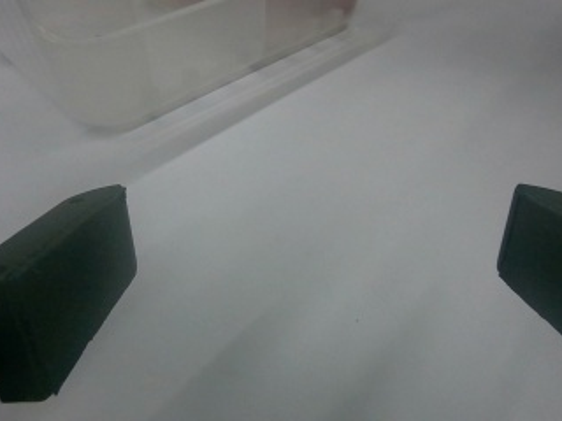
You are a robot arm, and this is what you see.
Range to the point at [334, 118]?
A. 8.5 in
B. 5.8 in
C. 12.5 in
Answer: A
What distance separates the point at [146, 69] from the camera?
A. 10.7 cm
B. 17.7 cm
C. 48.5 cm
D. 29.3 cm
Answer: B
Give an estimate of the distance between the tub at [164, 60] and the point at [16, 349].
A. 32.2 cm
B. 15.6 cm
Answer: B
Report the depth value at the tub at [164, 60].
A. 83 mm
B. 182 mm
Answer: B
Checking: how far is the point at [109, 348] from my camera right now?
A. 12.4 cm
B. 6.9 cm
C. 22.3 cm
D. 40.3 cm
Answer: A
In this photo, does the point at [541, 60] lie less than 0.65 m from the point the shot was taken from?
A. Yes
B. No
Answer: A
